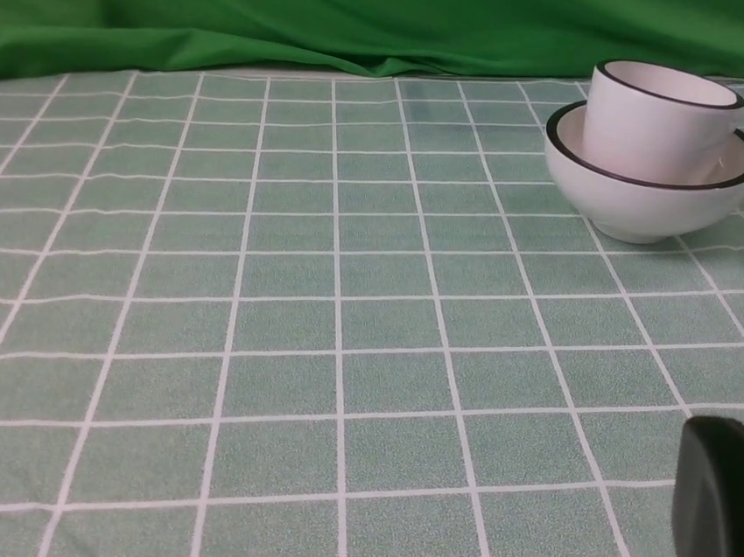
object width the cup at (662, 113): 0.072 metres
the cup at (662, 113) depth estimate: 0.380 metres
